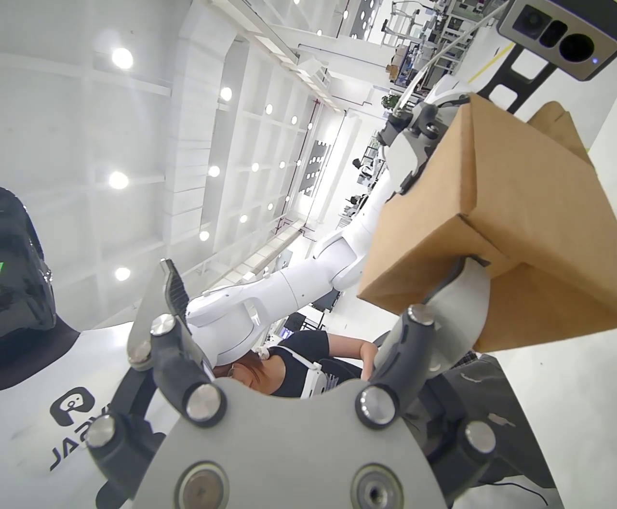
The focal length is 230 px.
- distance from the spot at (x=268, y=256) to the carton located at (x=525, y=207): 6.59 m
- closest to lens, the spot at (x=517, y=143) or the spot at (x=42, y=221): the spot at (x=517, y=143)
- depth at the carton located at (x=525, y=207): 0.07 m
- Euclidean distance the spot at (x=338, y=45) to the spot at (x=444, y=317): 5.75 m
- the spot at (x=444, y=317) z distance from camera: 0.08 m
